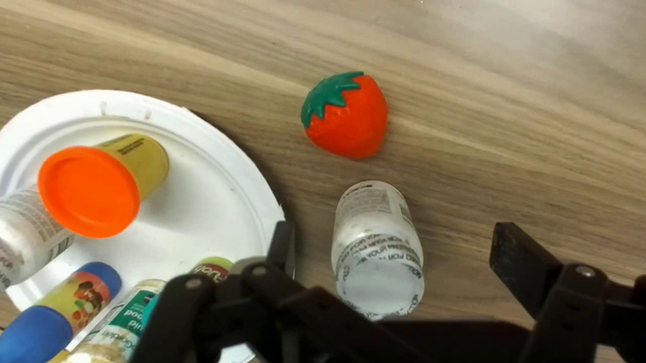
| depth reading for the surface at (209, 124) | 0.214m |
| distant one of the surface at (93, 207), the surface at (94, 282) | The surface at (94, 282) |
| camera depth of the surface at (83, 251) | 0.271m |
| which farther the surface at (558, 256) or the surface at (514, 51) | The surface at (558, 256) |
